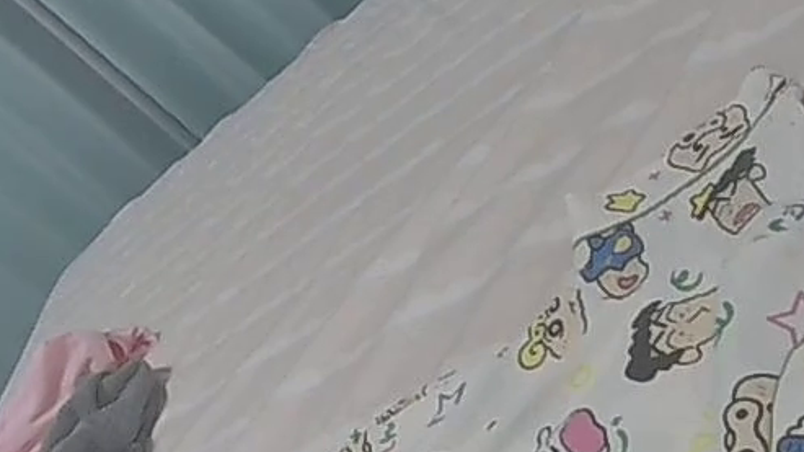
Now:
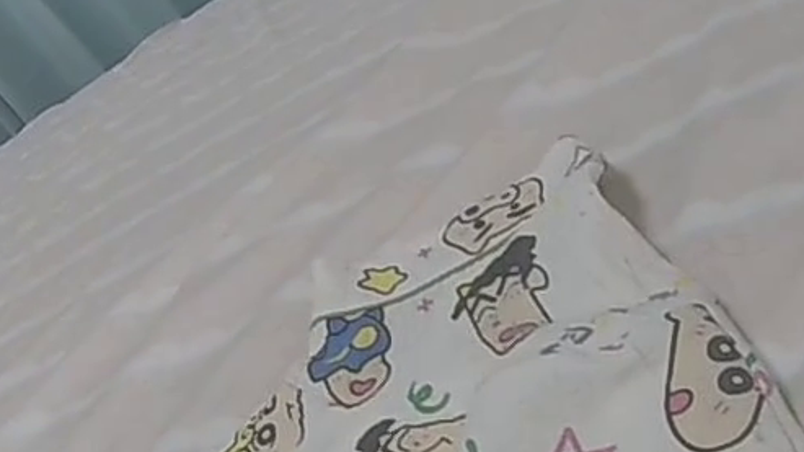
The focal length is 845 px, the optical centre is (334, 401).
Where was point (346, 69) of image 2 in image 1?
[528, 46]
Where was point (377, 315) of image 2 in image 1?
[628, 229]
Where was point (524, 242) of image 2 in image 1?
[746, 152]
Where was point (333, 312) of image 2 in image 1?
[591, 232]
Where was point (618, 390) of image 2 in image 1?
out of view
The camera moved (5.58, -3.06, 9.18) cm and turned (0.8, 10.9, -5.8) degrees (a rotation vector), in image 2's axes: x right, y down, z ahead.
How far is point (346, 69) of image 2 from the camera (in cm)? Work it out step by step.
In image 1: (528, 46)
Lens distortion: too large to triangulate
Estimated depth: about 63.2 cm
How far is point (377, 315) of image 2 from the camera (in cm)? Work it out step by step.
In image 1: (628, 229)
Lens distortion: too large to triangulate
Estimated depth: about 37.3 cm
